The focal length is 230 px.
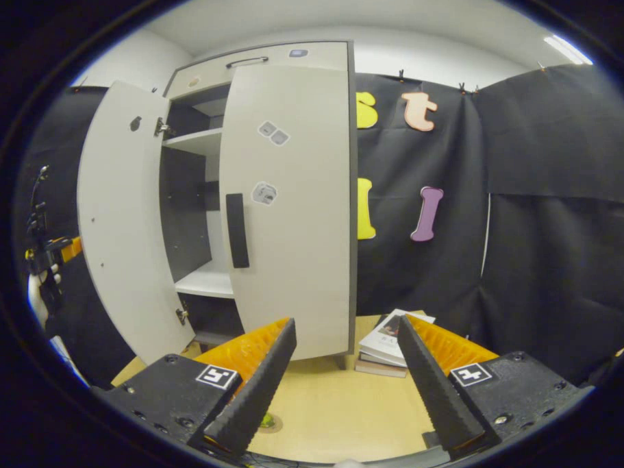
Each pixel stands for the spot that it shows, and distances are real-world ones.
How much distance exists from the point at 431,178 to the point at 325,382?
1023mm

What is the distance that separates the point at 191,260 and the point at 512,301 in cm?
131.7

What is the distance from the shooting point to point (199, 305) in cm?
63.3

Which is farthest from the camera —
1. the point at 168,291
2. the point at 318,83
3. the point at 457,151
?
the point at 457,151

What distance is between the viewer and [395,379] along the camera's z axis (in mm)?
493

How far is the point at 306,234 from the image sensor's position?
1.423ft

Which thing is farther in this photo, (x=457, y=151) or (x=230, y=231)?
(x=457, y=151)

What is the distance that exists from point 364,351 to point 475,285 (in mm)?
795

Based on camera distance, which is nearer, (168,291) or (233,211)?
(233,211)

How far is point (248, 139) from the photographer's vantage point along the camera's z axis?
1.281ft

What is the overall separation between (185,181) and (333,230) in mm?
499

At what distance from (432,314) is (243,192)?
3.873ft

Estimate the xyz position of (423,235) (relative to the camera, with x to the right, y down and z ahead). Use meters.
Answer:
(0.525, 0.007, 0.939)

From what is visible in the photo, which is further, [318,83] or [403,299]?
[403,299]

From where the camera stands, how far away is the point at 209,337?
0.588 m

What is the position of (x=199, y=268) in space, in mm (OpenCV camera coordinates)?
(-383, 130, 663)

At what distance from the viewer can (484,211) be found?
82.4cm

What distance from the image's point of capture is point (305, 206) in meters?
0.422

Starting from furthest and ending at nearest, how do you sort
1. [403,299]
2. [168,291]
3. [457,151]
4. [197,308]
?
[403,299] > [457,151] > [197,308] > [168,291]

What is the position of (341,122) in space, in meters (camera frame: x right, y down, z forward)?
(0.052, -0.254, 0.387)

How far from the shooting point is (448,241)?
0.917m

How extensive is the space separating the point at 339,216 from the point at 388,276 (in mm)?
722

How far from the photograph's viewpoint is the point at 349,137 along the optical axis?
39.5 centimetres
